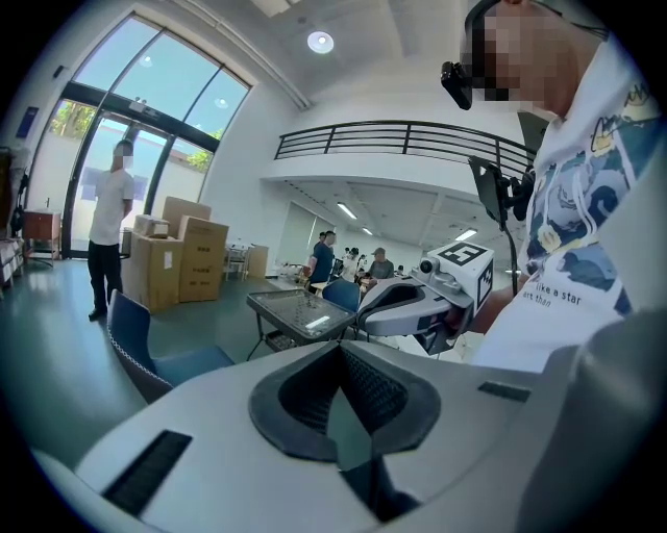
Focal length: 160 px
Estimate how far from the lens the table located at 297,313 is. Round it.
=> 1.0 m
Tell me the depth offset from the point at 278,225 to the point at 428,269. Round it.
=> -4.4 m
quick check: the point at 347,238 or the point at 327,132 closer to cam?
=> the point at 327,132
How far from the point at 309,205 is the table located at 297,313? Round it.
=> 5.2 m
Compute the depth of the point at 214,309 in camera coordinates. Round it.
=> 1.8 m
